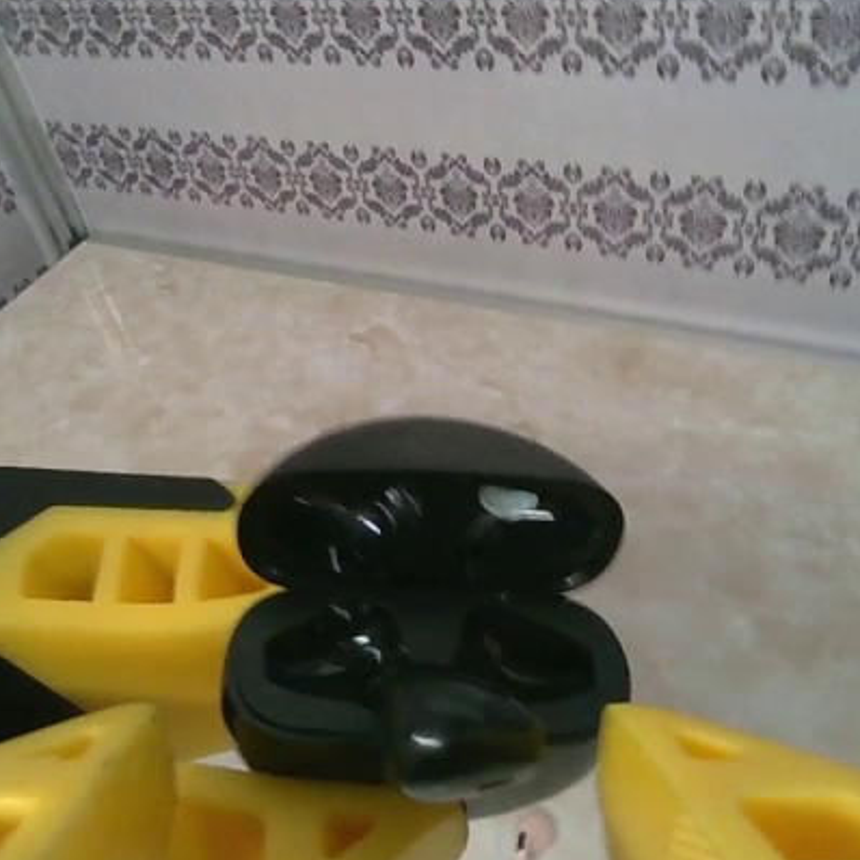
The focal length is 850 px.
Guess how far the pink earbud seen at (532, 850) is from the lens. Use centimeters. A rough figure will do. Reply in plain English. It's 37 centimetres away.
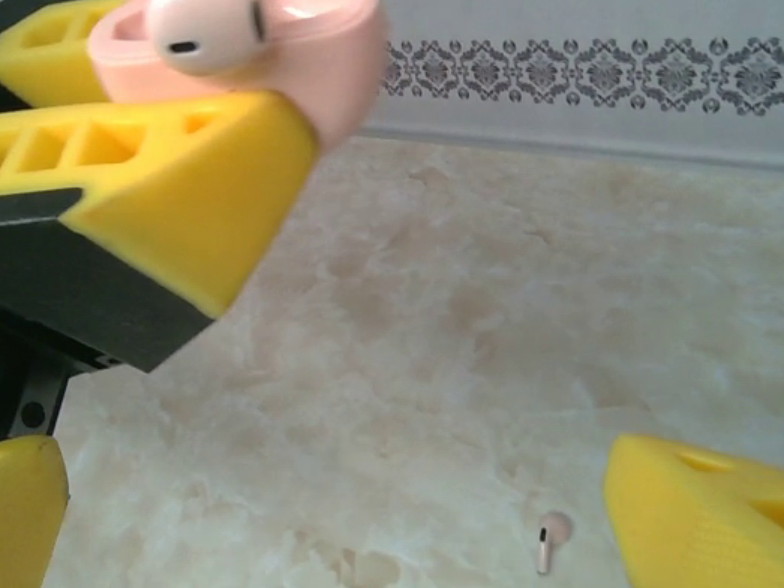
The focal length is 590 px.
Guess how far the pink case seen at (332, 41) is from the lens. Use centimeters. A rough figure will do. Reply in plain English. It's 9 centimetres away.
